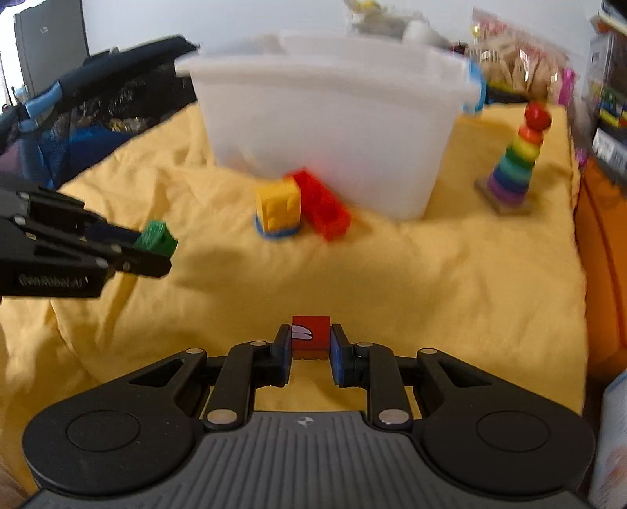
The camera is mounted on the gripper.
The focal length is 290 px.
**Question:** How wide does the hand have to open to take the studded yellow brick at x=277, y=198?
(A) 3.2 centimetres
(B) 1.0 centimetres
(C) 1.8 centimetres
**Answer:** A

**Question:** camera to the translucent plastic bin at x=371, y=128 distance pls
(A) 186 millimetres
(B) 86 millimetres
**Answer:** A

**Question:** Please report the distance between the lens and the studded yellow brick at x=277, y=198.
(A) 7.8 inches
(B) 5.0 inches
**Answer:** A

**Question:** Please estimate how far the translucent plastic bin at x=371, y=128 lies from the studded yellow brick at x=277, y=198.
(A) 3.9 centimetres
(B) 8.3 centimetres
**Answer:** B

